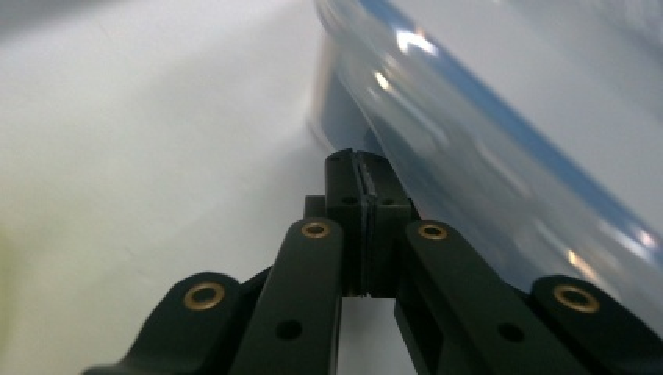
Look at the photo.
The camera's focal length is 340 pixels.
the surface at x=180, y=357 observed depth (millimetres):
49
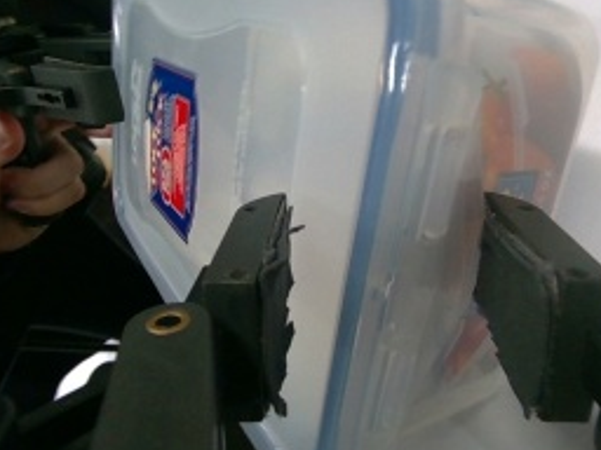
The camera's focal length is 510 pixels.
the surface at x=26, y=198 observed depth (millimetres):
297
